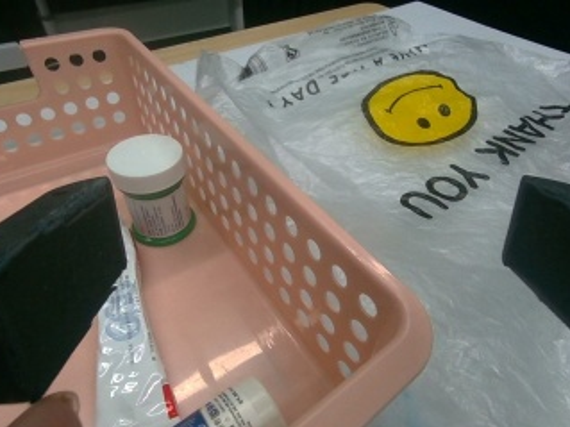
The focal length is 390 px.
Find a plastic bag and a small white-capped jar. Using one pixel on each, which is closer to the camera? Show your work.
Plastic bag: pixel (558, 120), depth ~ 34.9 cm
Small white-capped jar: pixel (143, 159), depth ~ 20.6 cm
Depths: 20.6 < 34.9
Closer: small white-capped jar
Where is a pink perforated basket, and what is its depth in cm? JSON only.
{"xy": [277, 308], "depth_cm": 20.0}
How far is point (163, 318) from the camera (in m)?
0.199
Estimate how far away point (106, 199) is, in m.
0.077
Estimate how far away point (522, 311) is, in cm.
20.7
